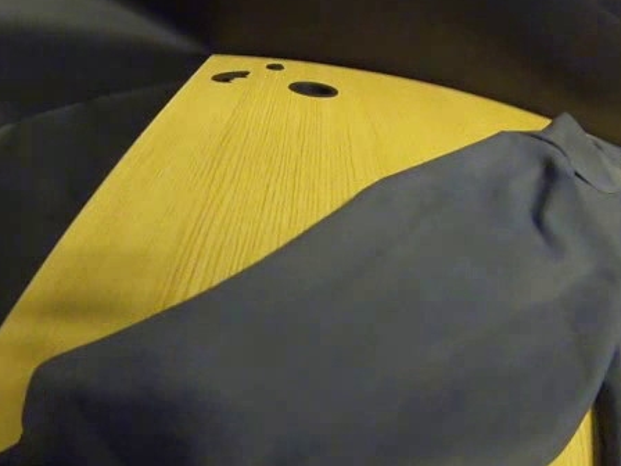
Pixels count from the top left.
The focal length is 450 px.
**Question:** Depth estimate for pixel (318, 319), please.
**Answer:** 199 millimeters

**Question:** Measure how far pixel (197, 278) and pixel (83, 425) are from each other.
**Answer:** 108 millimeters

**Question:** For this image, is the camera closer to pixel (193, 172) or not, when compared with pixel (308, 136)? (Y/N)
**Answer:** Y

